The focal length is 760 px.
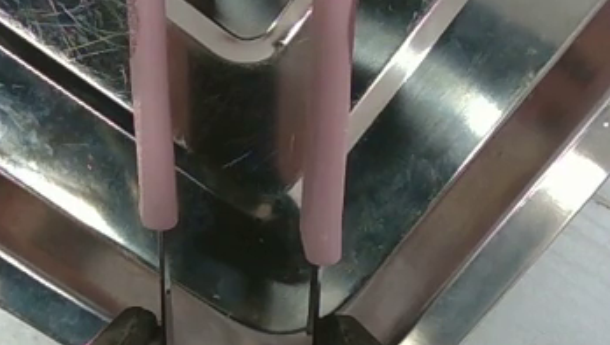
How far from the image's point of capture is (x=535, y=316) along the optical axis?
0.558ft

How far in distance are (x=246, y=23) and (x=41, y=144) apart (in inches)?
1.84

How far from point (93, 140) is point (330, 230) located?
0.167 ft

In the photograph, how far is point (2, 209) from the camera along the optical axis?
0.479 feet

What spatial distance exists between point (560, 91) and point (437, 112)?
2.4cm

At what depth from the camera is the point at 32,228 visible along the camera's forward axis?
147mm

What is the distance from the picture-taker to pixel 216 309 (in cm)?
16.0

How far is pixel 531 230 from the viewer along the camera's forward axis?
15.4cm

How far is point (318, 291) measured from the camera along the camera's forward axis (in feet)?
0.527

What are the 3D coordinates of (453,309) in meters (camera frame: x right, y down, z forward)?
(0.030, 0.028, 0.157)

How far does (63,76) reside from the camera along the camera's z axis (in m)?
0.145

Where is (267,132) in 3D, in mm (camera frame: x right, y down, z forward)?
(-8, -8, 153)

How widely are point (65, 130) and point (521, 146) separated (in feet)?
0.296

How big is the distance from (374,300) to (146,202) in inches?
2.24

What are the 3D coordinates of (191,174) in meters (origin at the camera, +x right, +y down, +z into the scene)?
(-0.023, 0.001, 0.153)

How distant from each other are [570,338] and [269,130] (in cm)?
8.3

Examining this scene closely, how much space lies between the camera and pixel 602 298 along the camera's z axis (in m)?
0.171

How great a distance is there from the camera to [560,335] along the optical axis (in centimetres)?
17.2
